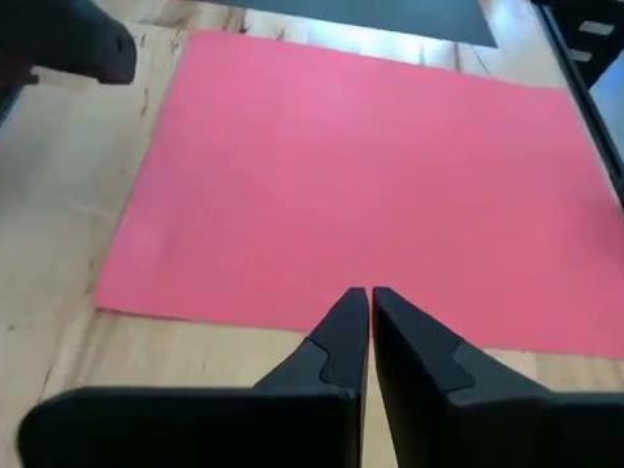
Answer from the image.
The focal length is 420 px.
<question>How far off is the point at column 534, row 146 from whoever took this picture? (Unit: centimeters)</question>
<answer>30.9 cm</answer>
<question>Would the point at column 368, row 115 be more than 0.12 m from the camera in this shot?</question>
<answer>Yes</answer>
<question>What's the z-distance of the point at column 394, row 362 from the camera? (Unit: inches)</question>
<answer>3.2 in</answer>
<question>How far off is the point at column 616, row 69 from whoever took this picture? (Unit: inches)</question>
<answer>74.4 in</answer>
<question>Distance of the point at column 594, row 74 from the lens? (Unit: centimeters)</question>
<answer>63.5 cm</answer>
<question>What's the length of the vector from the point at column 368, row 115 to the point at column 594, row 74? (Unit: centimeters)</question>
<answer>54.2 cm</answer>
